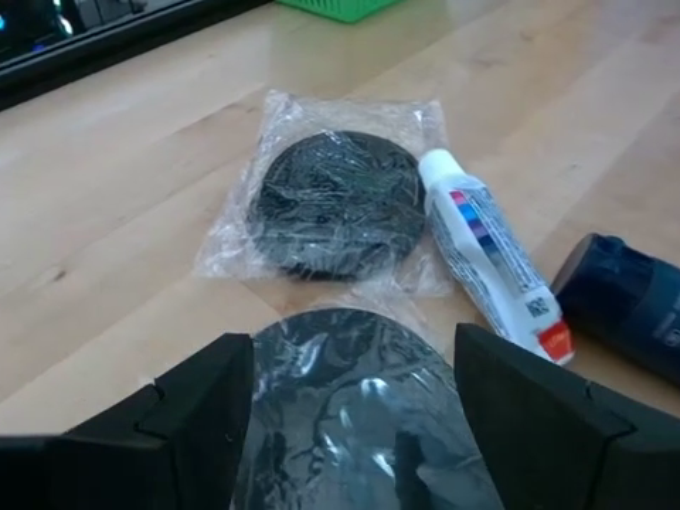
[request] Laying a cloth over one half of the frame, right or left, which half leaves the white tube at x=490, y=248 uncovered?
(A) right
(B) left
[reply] (B)
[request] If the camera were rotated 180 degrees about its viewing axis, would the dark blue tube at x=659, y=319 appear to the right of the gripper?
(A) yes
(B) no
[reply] (B)
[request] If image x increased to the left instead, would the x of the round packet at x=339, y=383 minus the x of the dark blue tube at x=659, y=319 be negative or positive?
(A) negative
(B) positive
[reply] (B)
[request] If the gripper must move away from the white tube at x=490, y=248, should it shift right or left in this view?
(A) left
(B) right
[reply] (A)
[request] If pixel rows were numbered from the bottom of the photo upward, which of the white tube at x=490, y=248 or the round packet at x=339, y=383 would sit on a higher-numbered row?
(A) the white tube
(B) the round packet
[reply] (A)
